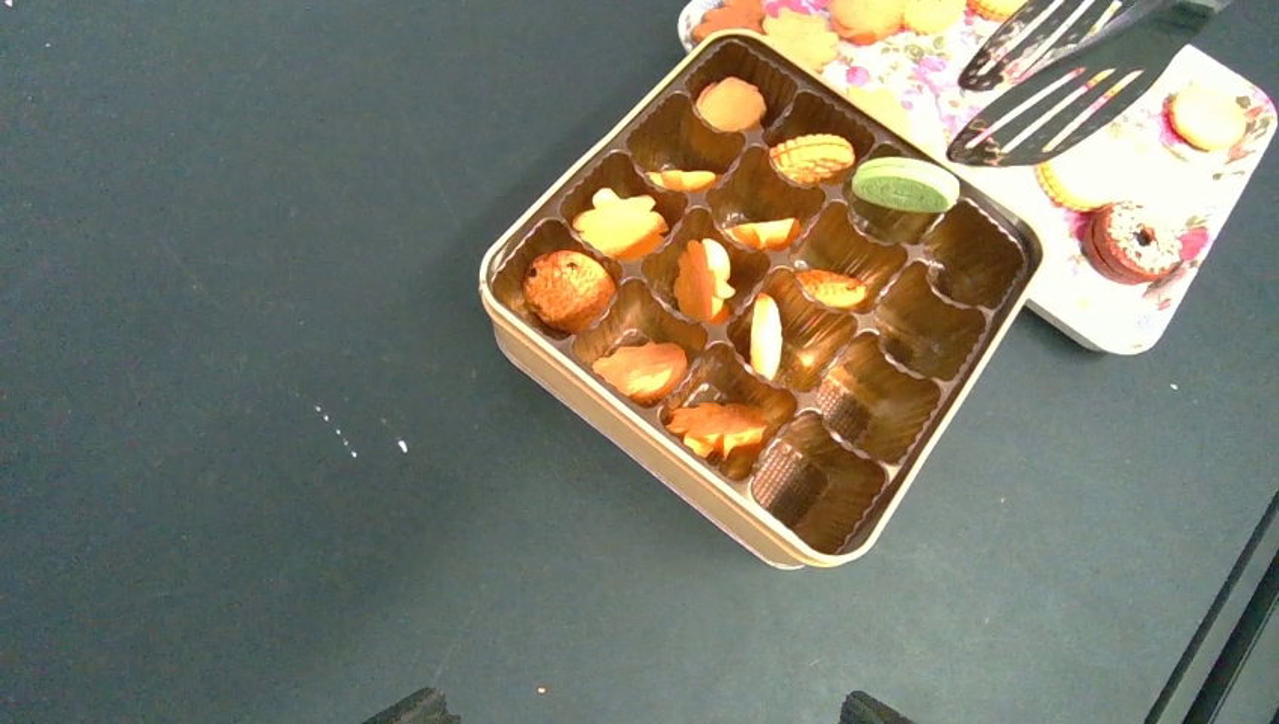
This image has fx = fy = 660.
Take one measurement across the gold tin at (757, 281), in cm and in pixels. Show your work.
Physical size ≈ 17.9 cm
Edge pixels: (592, 149), (942, 429)
Size in the image = √((942 − 592)² + (429 − 149)²) = 448 px
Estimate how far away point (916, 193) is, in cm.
27.2
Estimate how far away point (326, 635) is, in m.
0.26
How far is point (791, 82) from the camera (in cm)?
30.4
